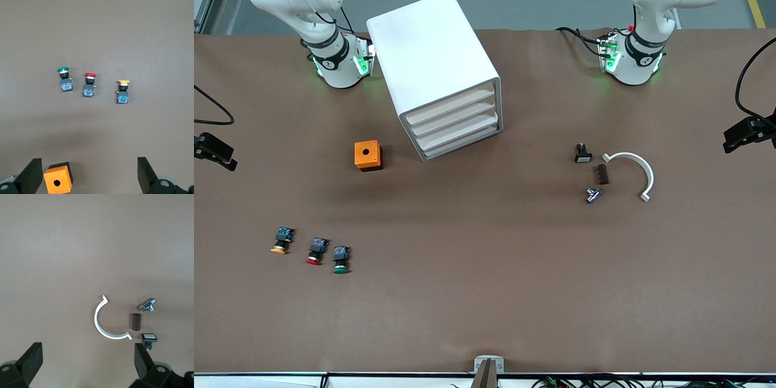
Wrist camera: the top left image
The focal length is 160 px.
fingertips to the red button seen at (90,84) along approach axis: 399 mm
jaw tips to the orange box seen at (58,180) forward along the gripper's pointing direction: 338 mm
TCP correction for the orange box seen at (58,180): left 123 mm and down 238 mm
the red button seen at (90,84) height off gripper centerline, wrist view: up 73 mm
